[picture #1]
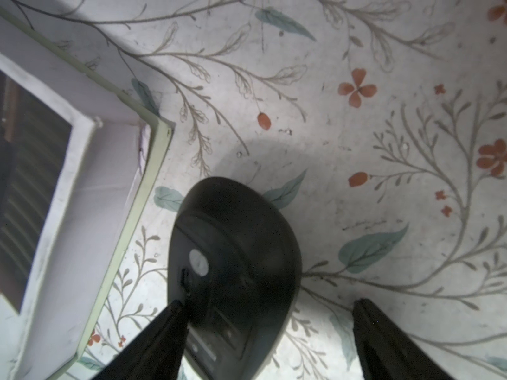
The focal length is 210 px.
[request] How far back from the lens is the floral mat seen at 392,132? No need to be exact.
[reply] 8 cm
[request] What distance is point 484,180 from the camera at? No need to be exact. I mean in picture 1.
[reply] 8 cm
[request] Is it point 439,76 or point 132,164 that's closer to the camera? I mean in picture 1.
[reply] point 439,76
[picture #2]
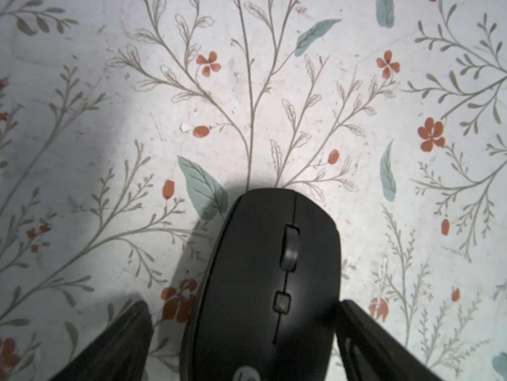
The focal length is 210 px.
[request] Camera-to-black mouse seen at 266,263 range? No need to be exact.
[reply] 8 cm
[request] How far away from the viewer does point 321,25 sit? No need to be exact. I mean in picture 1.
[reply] 9 cm
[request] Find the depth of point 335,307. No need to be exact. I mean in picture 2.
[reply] 9 cm
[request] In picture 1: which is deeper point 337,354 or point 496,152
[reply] point 337,354
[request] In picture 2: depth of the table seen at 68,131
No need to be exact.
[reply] 9 cm
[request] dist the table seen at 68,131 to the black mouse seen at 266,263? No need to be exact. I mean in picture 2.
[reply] 10 cm
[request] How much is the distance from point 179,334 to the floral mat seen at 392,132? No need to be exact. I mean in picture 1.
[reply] 12 cm
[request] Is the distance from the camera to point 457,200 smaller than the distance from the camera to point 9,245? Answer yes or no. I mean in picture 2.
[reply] no
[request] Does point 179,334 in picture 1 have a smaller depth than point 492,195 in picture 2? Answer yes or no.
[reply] yes
